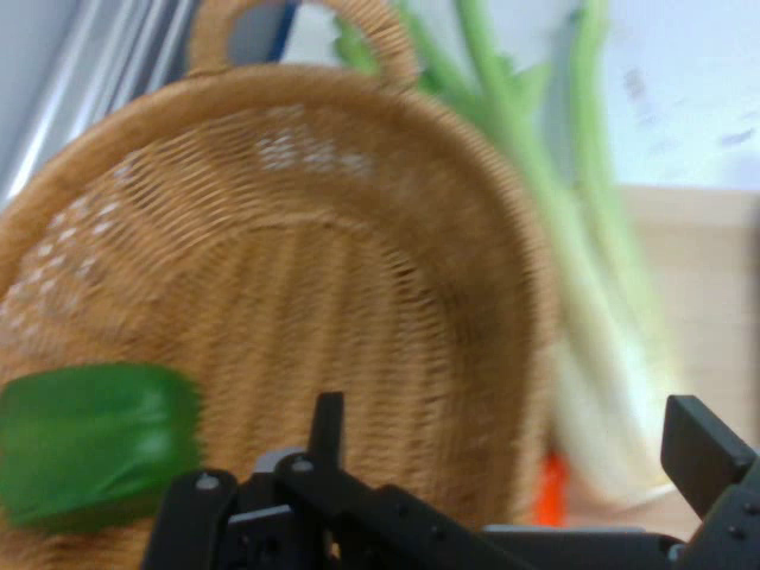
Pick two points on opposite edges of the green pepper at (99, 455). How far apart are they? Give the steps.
True size: about 7.5 cm
Edge pixels: (97, 365), (101, 529)
Size in the image = sqrt((101 - 97)^2 + (529 - 365)^2) = 164 px
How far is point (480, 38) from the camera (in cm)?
37.8
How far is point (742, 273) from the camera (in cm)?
33.8
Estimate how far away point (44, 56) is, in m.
0.523
